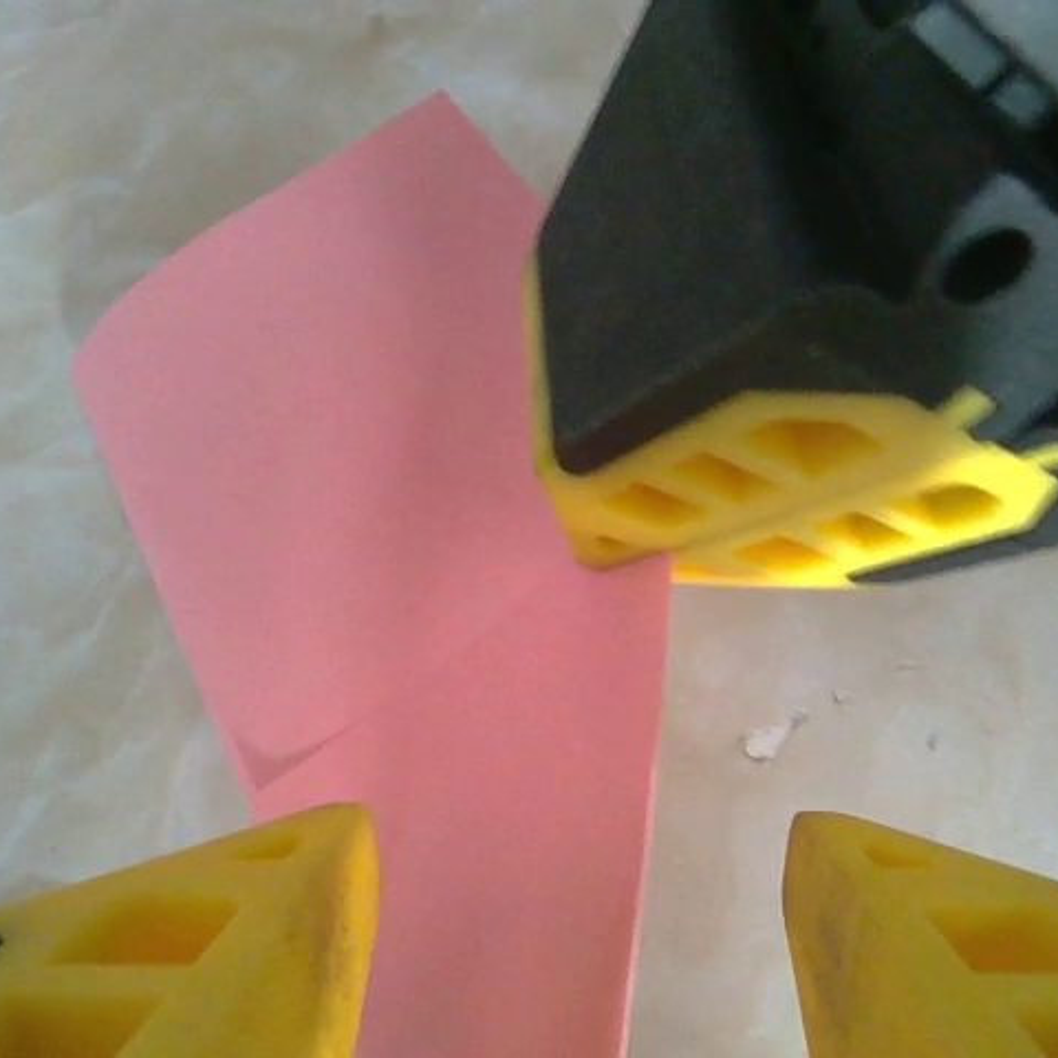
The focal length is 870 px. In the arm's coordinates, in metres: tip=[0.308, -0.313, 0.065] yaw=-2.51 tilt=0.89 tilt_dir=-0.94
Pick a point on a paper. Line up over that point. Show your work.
Paper: at (305, 395)
Spot straight below the gripper: (583, 880)
Offset right in the image ≈ -0.057 m
Offset up in the image ≈ 0.090 m
Image right, in the arm's axes = (cos(yaw), sin(yaw)) = (cos(-2.51), sin(-2.51)) = (-0.807, -0.590)
Image up, in the arm's axes = (-sin(yaw), cos(yaw)) = (0.590, -0.807)
Move = offset right × image right + offset up × image up = -0.057 × (-0.807, -0.590) + 0.090 × (0.590, -0.807) = (0.099, -0.039) m
New position = tip + move = (0.308, -0.313) + (0.099, -0.039) = (0.407, -0.352) m
Distance to move = √(0.099² + (-0.039)²) = 0.106 m
Lined up to begin with (within 0.02 m)? 0.106 ≥ 0.02, so no
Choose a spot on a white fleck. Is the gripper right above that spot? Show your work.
White fleck: at (763, 743)
Spot straight below the gripper: (583, 880)
Offset right in the image ≈ 0.030 m
Offset up in the image ≈ 0.021 m
Image right, in the arm's axes = (cos(yaw), sin(yaw)) = (cos(-2.51), sin(-2.51)) = (-0.807, -0.590)
Image up, in the arm's axes = (-sin(yaw), cos(yaw)) = (0.590, -0.807)
Move = offset right × image right + offset up × image up = 0.030 × (-0.807, -0.590) + 0.021 × (0.590, -0.807) = (-0.012, -0.035) m
New position = tip + move = (0.308, -0.313) + (-0.012, -0.035) = (0.296, -0.348) m
Distance to move = √((-0.012)² + (-0.035)²) = 0.037 m
Lined up (within 0.02 m)? 0.037 ≥ 0.02, so no
